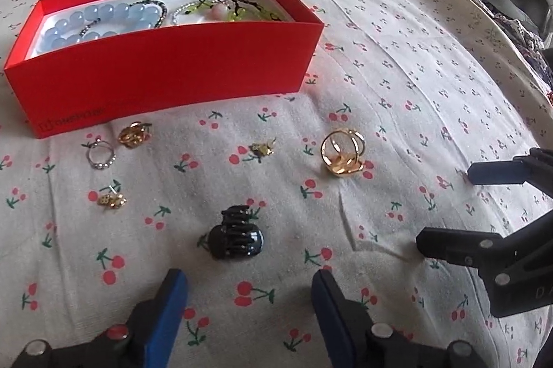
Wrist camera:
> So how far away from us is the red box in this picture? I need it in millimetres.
About 123 millimeters.
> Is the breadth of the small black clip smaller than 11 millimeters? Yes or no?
No.
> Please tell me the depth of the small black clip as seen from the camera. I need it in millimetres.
About 121 millimeters.
